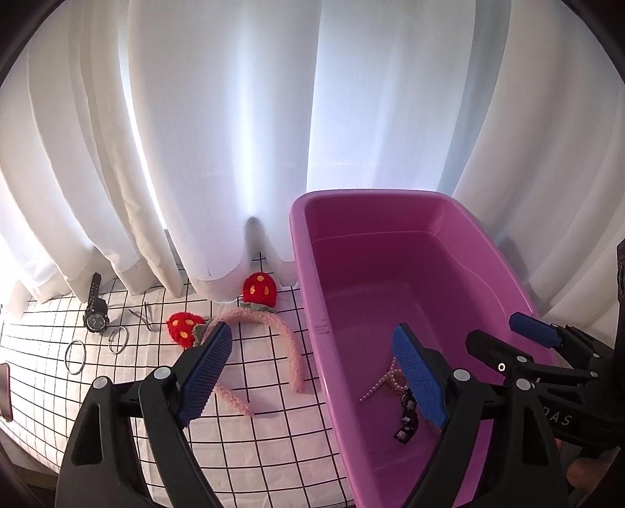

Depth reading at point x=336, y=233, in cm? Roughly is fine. Approximately 32 centimeters.
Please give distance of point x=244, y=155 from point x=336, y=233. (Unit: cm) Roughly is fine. My estimate is 17 centimeters.
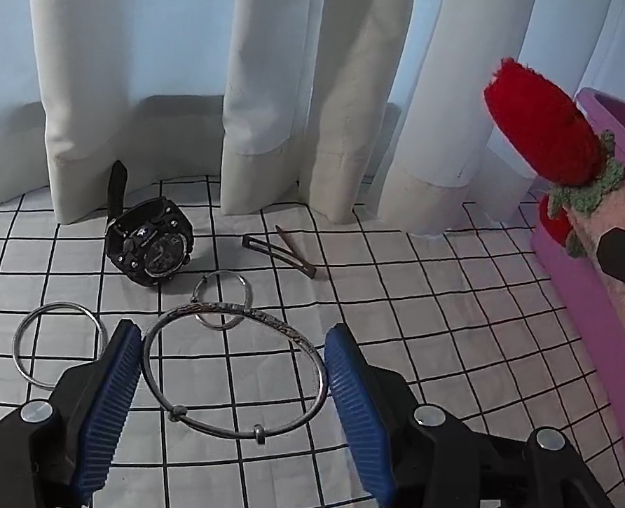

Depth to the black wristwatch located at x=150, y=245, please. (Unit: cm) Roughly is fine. Its depth is about 30 centimeters.
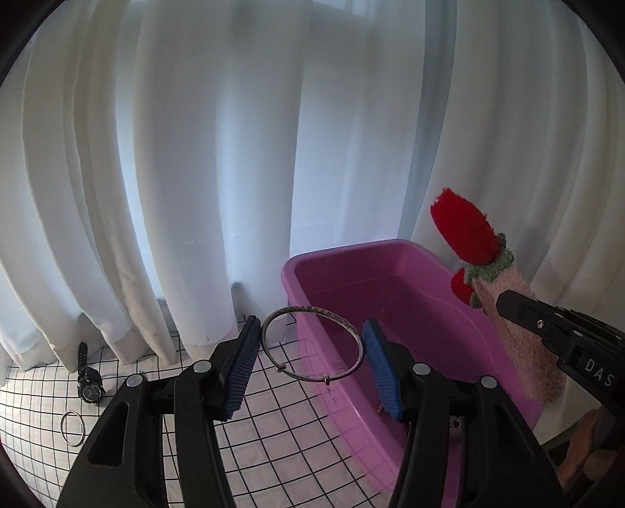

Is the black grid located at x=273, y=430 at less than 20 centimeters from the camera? No
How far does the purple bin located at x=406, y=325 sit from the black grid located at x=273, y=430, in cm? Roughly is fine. It's about 31 centimeters.
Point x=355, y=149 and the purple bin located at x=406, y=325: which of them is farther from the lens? The purple bin located at x=406, y=325 lies farther out.
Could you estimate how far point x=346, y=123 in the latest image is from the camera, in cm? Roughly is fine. Around 31 centimeters.
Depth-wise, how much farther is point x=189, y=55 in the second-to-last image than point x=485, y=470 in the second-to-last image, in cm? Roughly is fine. Approximately 26 centimeters.
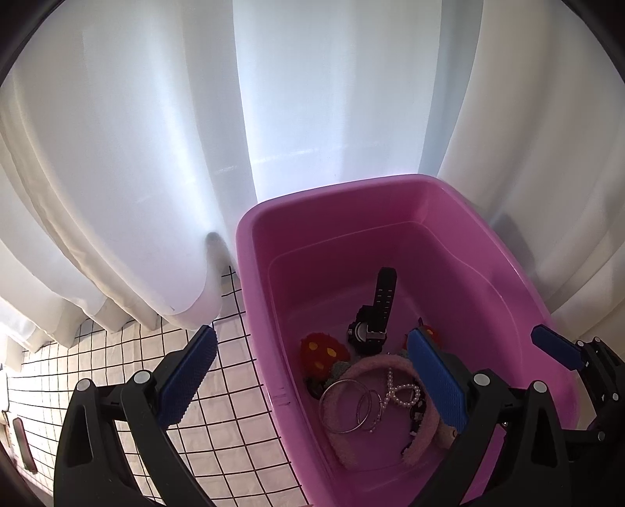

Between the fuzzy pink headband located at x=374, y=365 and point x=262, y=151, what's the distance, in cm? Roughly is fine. Roughly 28 centimeters in a straight line.
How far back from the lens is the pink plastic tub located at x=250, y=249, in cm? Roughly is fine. The camera is 19 centimeters from the pink plastic tub located at x=250, y=249.
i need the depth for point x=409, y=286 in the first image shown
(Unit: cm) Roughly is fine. I'd say 42 centimeters.
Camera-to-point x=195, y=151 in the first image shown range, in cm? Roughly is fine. Somewhere near 20 centimeters.
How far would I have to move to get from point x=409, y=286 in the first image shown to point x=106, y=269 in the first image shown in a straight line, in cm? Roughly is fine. approx 62 centimeters
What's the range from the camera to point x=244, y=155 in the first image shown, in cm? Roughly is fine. It's about 30 centimeters away.
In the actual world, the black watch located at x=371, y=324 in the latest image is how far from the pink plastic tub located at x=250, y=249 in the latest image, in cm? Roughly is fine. I get 18 centimeters.
